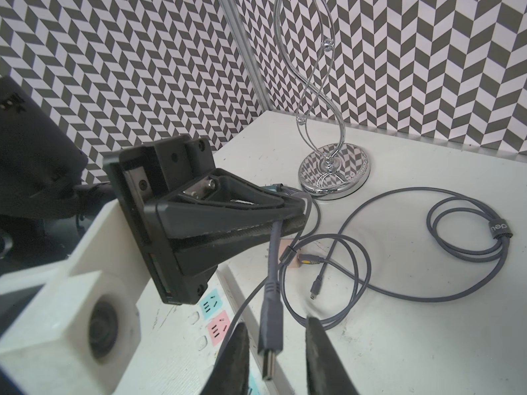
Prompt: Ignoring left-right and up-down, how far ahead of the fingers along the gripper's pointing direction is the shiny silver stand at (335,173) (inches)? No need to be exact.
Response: 14 inches

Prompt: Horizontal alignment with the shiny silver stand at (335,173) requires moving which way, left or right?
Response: Right

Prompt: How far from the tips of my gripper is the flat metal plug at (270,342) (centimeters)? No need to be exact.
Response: 2 centimeters

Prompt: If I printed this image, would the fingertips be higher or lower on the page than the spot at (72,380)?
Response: Higher

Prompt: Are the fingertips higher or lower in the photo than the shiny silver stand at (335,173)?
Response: Lower

